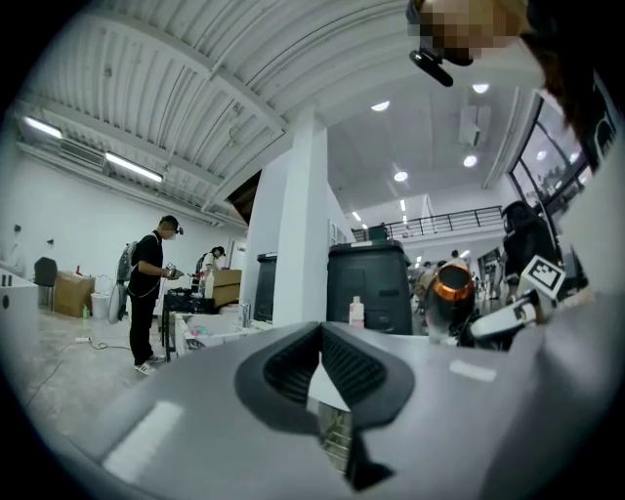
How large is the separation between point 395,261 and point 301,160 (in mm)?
970

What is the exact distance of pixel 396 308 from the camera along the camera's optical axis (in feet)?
2.485

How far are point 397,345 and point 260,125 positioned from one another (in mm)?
2295

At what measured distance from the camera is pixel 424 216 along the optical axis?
502.4 cm

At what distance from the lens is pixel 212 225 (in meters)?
3.579

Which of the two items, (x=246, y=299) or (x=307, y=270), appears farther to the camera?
(x=246, y=299)

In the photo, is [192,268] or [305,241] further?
[192,268]

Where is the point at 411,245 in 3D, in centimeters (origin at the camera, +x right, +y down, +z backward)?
(378.7, -13.9, -517.5)

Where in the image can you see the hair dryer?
(453, 292)

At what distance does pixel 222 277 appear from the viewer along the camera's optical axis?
1566 mm

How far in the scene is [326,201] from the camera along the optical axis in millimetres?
1071

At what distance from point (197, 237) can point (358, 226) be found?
18.457ft

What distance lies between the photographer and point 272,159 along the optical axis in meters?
1.802

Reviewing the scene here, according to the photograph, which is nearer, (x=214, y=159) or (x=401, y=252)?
(x=401, y=252)

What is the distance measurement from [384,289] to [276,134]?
6.310 ft

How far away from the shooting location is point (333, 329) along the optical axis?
0.093 meters

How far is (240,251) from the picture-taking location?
421.2cm

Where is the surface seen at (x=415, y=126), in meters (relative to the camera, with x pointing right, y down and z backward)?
(2.488, -3.051, -2.577)
